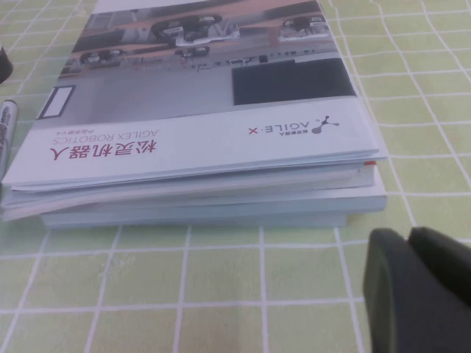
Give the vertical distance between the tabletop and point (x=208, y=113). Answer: It's 6.2 centimetres up.
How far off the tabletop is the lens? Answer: The camera is at 22.1 centimetres.
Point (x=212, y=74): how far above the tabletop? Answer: Its height is 6.3 centimetres.
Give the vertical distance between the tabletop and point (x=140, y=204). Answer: Its height is 3.0 centimetres.
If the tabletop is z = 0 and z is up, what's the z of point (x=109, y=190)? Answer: Its height is 5.3 centimetres.
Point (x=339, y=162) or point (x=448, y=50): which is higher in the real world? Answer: Point (x=339, y=162) is higher.
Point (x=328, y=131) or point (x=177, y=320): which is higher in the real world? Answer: Point (x=328, y=131) is higher.
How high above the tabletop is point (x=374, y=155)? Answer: Its height is 6.0 centimetres.
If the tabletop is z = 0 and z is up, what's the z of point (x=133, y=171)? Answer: Its height is 6.1 centimetres.
